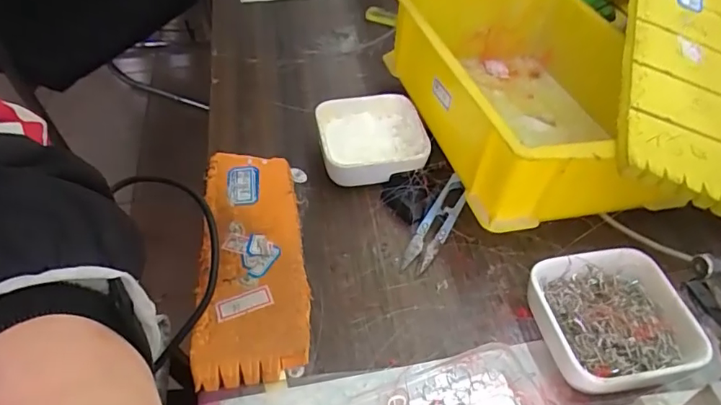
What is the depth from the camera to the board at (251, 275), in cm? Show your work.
Edges: (252, 155), (245, 386)
True size across the line of sight ≈ 15.8 cm
Apparent size = √((252 − 245)² + (386 − 155)²) = 231 px
Focal length ≈ 520 px
Depth = focal length × true size ÷ apparent size = 520 × 15.8 ÷ 231 = 35.6 cm
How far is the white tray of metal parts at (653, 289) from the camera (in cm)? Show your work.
Edges: (534, 321), (697, 321)
True size across the line of sight ≈ 9.8 cm
Apparent size = 697 − 534 = 163 px
Depth = focal length × true size ÷ apparent size = 520 × 9.8 ÷ 163 = 31.3 cm
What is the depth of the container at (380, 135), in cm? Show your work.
Edges: (319, 140), (430, 140)
True size across the line of sight ≈ 8.9 cm
Apparent size = 430 − 319 = 111 px
Depth = focal length × true size ÷ apparent size = 520 × 8.9 ÷ 111 = 41.7 cm
